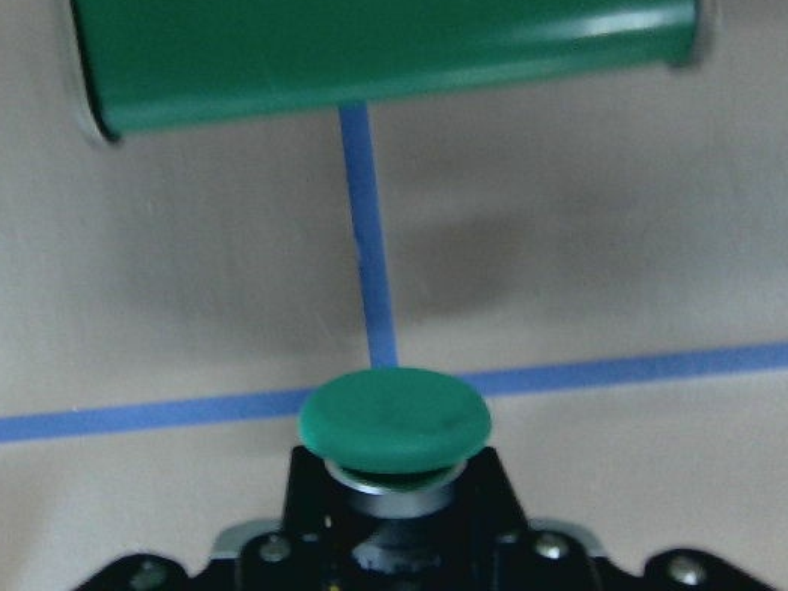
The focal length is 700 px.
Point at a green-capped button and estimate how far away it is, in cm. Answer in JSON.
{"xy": [381, 418], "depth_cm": 15.8}
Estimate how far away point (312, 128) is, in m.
0.242
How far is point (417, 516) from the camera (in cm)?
14.4
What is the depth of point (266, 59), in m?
0.171
